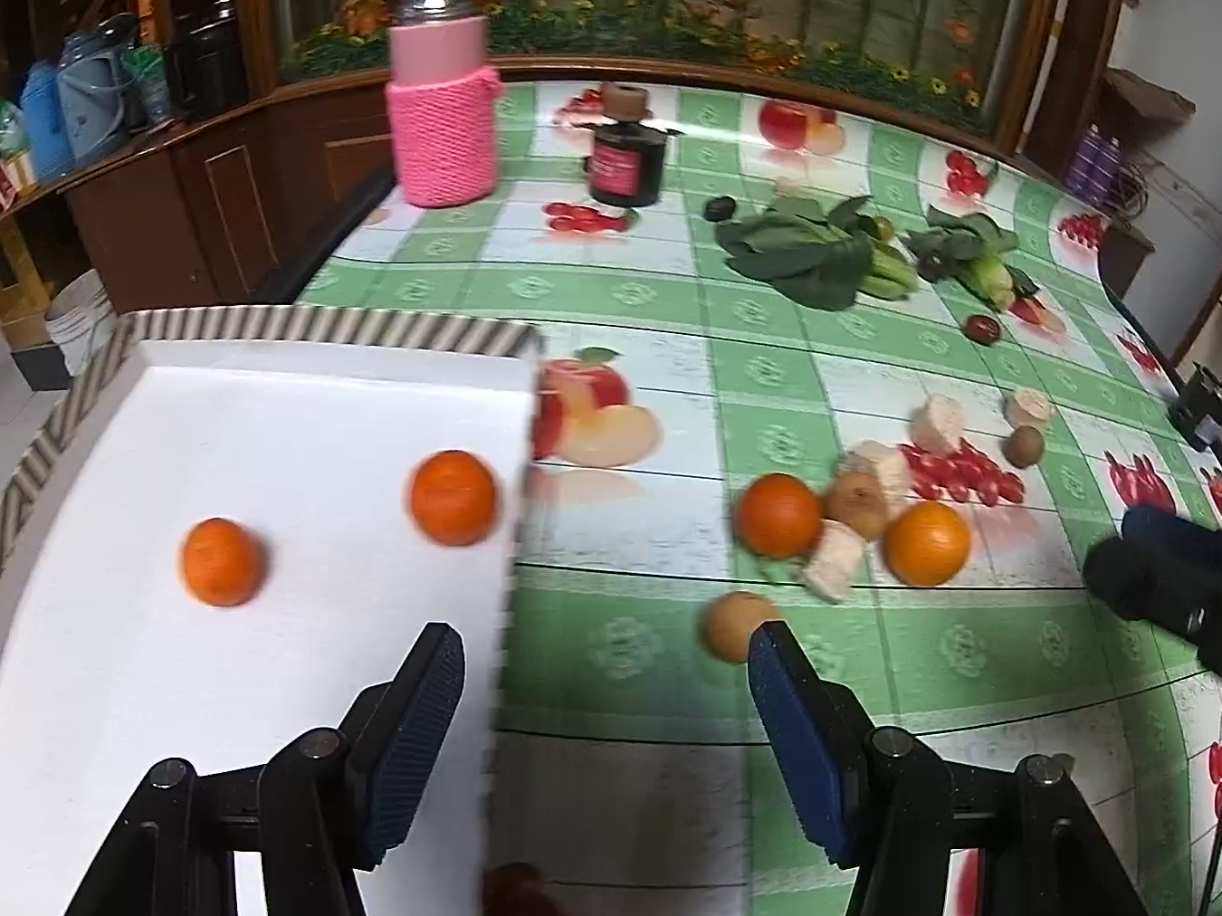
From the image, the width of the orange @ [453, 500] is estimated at 31 millimetres.
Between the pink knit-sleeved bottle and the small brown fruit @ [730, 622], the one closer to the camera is the small brown fruit.
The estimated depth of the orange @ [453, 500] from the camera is 176 millimetres.
